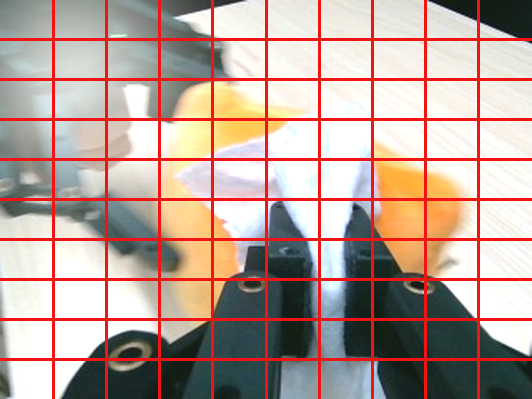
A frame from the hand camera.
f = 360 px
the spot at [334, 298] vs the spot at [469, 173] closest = spot at [334, 298]
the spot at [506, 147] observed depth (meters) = 0.31
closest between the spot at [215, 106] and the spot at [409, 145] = spot at [215, 106]
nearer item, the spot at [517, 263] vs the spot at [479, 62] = spot at [517, 263]
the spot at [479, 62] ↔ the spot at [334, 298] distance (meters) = 0.45
